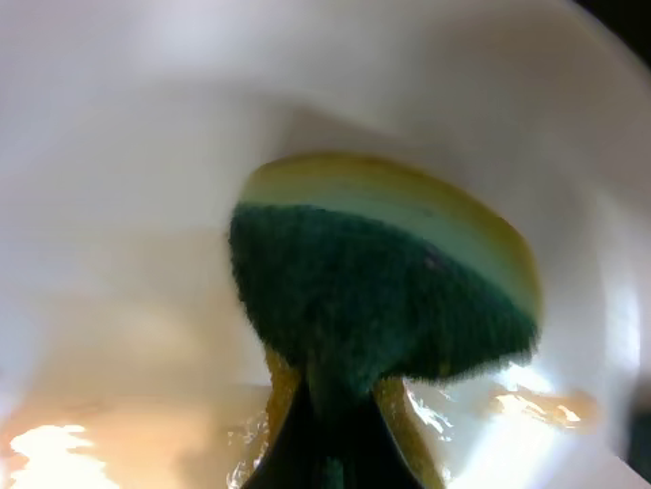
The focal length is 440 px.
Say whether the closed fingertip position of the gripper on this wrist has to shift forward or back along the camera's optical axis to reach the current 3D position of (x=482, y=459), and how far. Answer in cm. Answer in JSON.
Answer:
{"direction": "forward", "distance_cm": 2.4}

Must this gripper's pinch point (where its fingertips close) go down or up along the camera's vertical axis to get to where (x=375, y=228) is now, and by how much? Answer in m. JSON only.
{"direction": "up", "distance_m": 0.037}

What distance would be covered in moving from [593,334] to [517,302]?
2.3cm

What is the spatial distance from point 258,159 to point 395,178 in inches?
1.21

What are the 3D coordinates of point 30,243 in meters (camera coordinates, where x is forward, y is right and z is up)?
(0.096, -0.063, 0.000)

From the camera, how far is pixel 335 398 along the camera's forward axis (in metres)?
0.091

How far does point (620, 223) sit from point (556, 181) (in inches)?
0.73

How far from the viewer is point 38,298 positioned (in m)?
0.099

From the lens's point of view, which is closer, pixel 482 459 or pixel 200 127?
pixel 200 127

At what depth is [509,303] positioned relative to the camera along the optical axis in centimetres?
10.7

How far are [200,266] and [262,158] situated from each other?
2.9cm

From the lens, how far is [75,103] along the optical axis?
8.6 cm

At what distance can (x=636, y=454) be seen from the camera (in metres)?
0.106

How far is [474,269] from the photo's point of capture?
0.336 ft

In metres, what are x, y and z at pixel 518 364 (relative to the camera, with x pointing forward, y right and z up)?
(0.114, 0.051, -0.032)

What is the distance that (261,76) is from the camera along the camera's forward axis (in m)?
0.090

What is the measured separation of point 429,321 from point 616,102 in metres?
0.064

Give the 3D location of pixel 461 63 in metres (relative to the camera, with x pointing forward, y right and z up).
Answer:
(0.094, 0.029, 0.039)

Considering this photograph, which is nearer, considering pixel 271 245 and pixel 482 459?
pixel 271 245

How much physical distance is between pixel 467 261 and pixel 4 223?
101 millimetres

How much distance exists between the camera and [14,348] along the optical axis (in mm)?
99

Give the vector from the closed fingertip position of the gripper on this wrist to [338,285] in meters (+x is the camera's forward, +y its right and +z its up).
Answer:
(0.001, 0.001, 0.025)

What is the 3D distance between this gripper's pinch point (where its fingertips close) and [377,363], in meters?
0.013

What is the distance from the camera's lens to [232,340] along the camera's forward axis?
106mm
